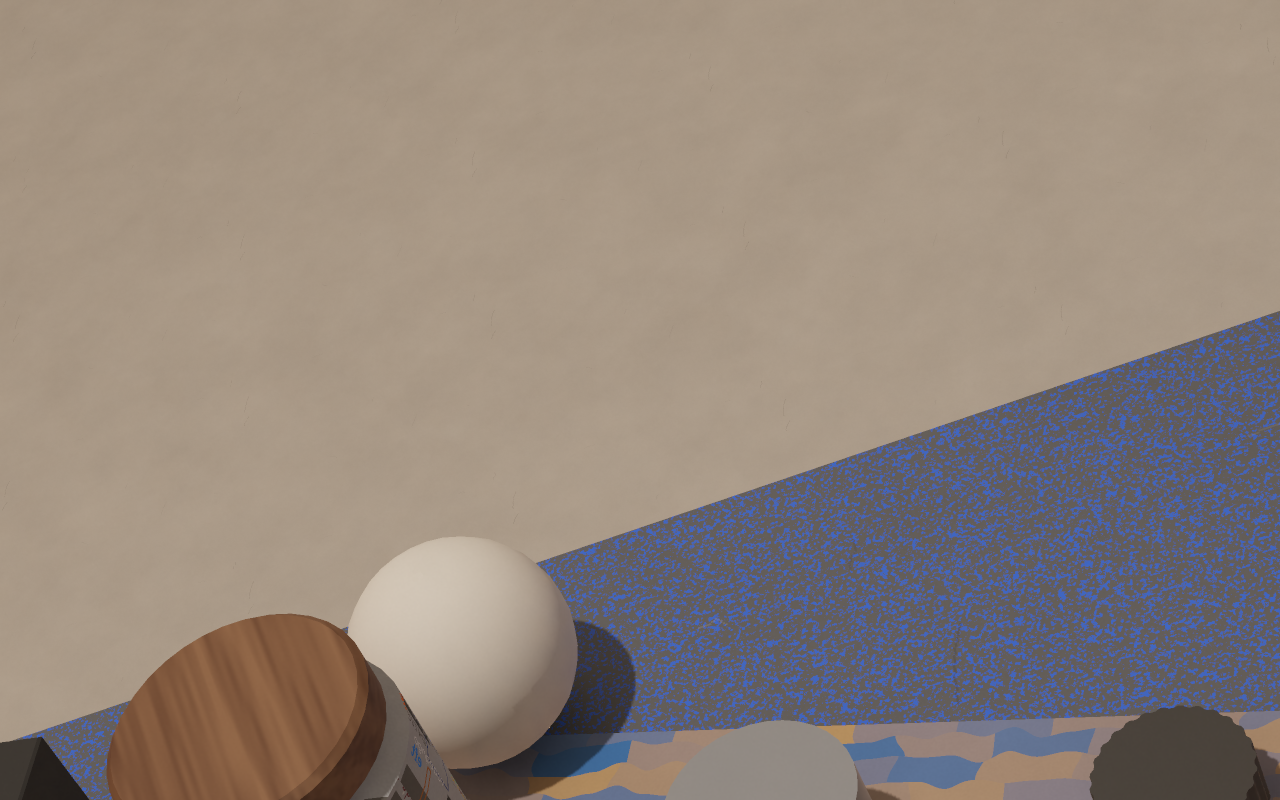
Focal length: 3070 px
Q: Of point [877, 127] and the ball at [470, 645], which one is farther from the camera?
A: Point [877, 127].
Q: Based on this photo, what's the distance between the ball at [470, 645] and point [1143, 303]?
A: Roughly 3.9 feet.
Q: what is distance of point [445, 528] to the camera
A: Roughly 6.7 feet.
